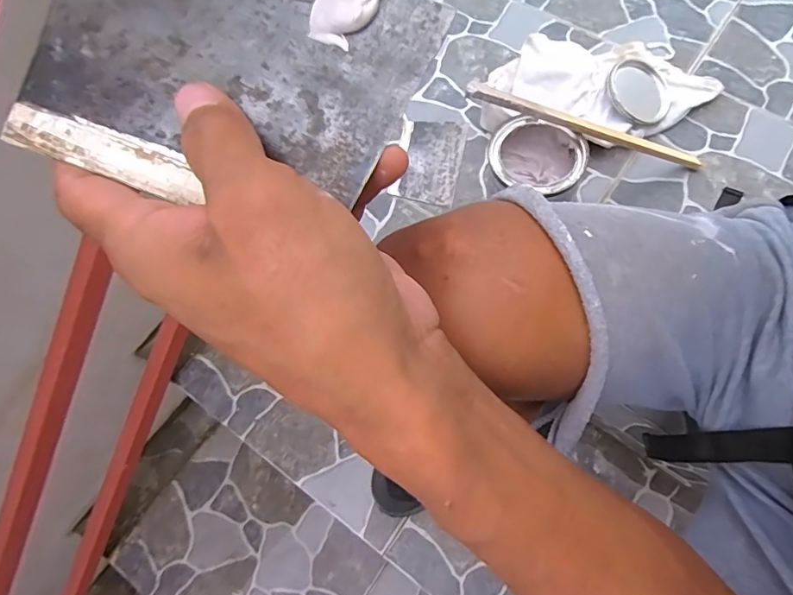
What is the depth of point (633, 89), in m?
0.63
